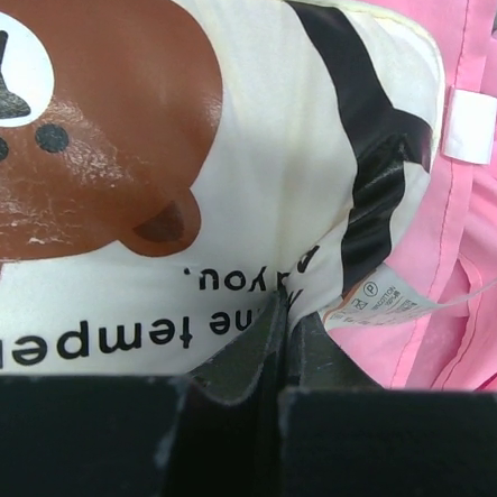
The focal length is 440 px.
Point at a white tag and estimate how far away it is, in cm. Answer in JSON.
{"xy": [472, 110], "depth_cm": 19.3}
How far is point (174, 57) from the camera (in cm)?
13.6
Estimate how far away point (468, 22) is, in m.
0.179
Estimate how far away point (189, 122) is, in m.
0.140
